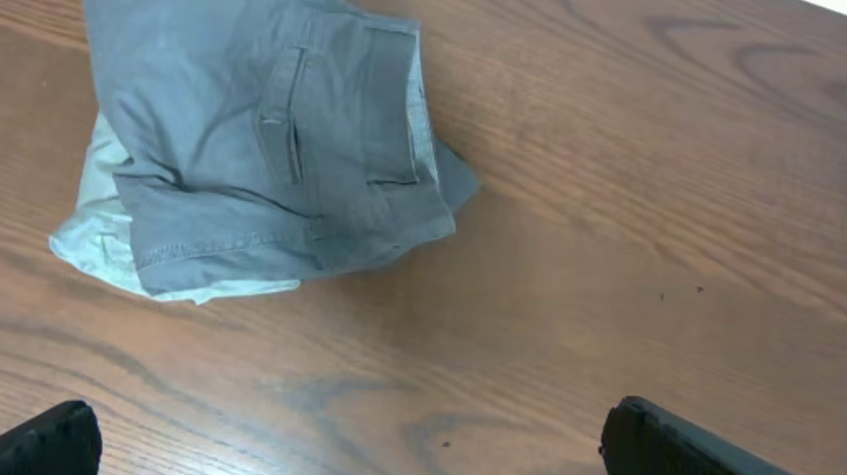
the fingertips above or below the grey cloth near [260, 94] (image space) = Below.
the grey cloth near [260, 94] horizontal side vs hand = Left.
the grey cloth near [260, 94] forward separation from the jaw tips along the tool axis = 35.7 centimeters.
